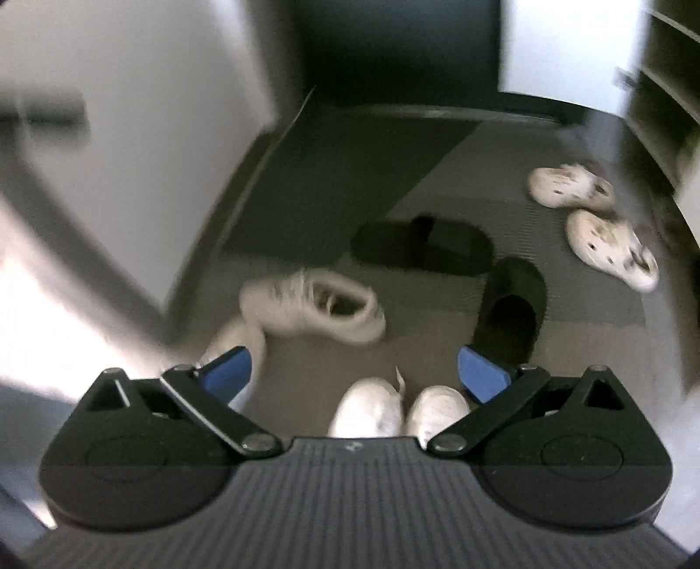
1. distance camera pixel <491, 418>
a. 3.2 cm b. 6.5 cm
b
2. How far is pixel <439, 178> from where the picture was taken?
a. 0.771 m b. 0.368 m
a
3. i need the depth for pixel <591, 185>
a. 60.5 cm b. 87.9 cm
a
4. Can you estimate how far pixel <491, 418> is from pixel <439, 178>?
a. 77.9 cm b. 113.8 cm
a
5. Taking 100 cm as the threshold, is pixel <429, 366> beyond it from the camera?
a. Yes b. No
b
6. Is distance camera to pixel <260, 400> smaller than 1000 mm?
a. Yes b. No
a
